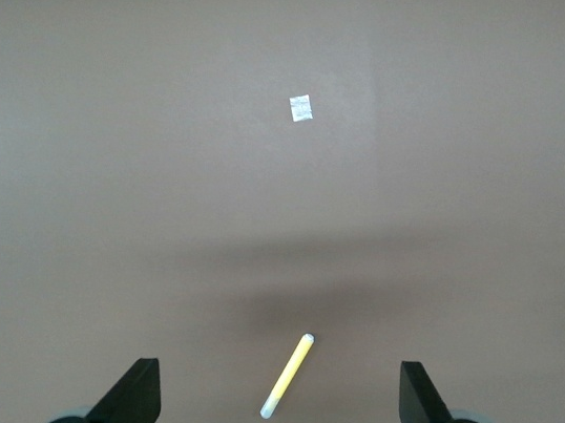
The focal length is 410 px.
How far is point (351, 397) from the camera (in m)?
0.556
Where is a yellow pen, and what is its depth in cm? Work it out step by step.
Position in the image: (287, 376)
Endpoints: (263, 416), (311, 333)
Size in pixels = √((311 - 263)² + (416 - 333)²) = 96 px
True size ≈ 13.2 cm
Depth = focal length · true size / size in pixels = 410 · 13.2 / 96 = 56.4 cm
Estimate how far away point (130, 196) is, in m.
0.523
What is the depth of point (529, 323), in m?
0.537
